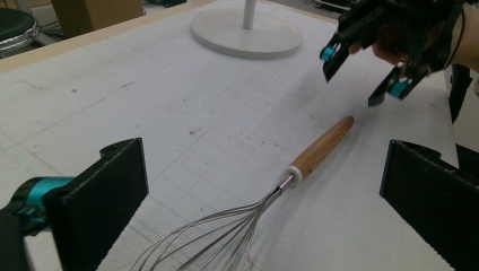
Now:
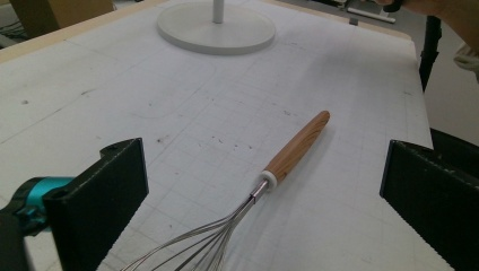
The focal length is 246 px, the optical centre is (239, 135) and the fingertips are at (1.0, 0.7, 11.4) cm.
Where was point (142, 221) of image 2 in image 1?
[176, 203]
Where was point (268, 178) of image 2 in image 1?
[294, 173]
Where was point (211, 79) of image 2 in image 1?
[240, 80]
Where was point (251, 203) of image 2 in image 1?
[277, 194]
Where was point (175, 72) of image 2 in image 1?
[207, 72]
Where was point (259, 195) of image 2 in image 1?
[284, 188]
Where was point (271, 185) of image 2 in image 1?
[297, 179]
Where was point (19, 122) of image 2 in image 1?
[70, 108]
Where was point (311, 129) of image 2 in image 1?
[335, 131]
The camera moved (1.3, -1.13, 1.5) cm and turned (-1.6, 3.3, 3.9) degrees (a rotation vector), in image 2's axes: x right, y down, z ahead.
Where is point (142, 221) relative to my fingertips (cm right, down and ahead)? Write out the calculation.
Match in image 1: (176, 203)
Lens distortion: small
With the camera's turn undone = (176, 203) rotated by (1.6, -3.3, -3.9) degrees = (166, 201)
Shift in x = 166 - 142 = 24 px
Pixels from centre = 166 - 239 = -73 px
Depth = (focal length * move right - pixels from centre * move ahead) / shift = (246 * 1.3 - (-73) * 1.5) / 24 = (319.8 - (-109.5)) / 24 = 429.3 / 24 = 17.9 cm
Right of the camera = (x - centre x) * depth / focal length = (142 - 239) * 17.9 / 246 = -7.1 cm
Down from the camera = (y - centre y) * depth / focal length = (221 - 135) * 17.9 / 246 = 6.3 cm
Offset = (right, down, depth) - fingertips = (-7.1, 6.3, 17.9) - (1.0, 0.7, 11.4) = (-8.1, 5.6, 6.5) cm
Would the fingertips close on that exact spot? no
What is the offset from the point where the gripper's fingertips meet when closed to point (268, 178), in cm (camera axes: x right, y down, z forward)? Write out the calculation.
Match in image 1: (294, 173)
Lens distortion: small
With the camera's turn undone = (294, 173) rotated by (1.6, -3.3, -3.9) degrees = (281, 162)
Shift in y = 162 - 178 = -16 px
Pixels from centre = 162 - 135 = 27 px
Depth = (focal length * move down - pixels from centre * move ahead) / shift = (246 * (-1.13) - 27 * 1.5) / (-16) = (-277.98 - 40.5) / (-16) = -318.48 / (-16) = 19.9 cm
Right of the camera = (x - centre x) * depth / focal length = (268 - 239) * 19.9 / 246 = 2.3 cm
Down from the camera = (y - centre y) * depth / focal length = (178 - 135) * 19.9 / 246 = 3.5 cm
Offset = (right, down, depth) - fingertips = (2.3, 3.5, 19.9) - (1.0, 0.7, 11.4) = (1.3, 2.8, 8.5) cm
Would the fingertips close on that exact spot? no
